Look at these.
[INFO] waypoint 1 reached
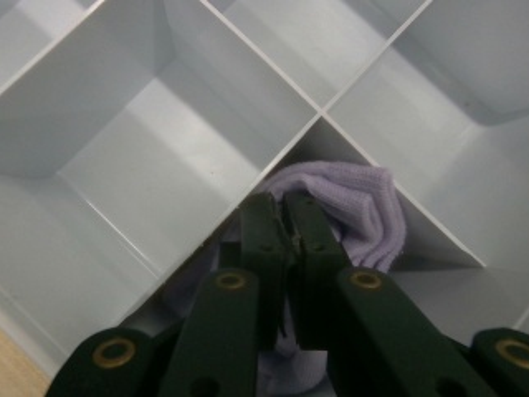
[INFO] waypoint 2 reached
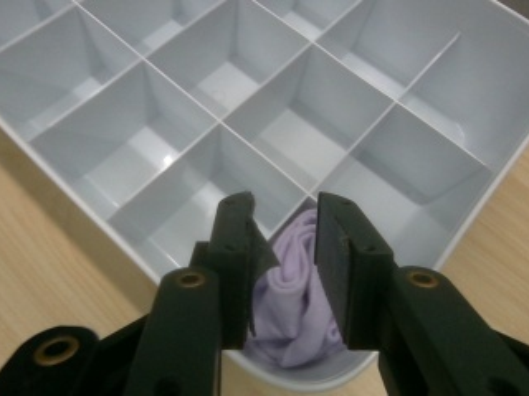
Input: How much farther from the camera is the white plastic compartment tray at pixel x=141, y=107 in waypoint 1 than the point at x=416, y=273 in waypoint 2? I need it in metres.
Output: 0.071
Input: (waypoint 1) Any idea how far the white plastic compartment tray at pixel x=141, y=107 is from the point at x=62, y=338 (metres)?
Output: 0.099
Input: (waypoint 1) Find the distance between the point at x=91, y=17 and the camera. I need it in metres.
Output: 0.090
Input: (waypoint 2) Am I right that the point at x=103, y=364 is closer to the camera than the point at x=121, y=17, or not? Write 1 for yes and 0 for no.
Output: 1
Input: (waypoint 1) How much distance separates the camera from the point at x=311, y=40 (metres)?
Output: 0.153
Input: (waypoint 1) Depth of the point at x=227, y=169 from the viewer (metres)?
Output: 0.144
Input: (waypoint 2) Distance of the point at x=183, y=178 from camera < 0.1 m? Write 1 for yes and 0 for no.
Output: 0
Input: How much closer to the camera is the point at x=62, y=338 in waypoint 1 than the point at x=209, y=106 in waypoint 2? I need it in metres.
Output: 0.191
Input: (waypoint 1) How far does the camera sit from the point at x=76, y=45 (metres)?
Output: 0.093
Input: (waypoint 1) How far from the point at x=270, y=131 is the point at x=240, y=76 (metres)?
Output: 0.026
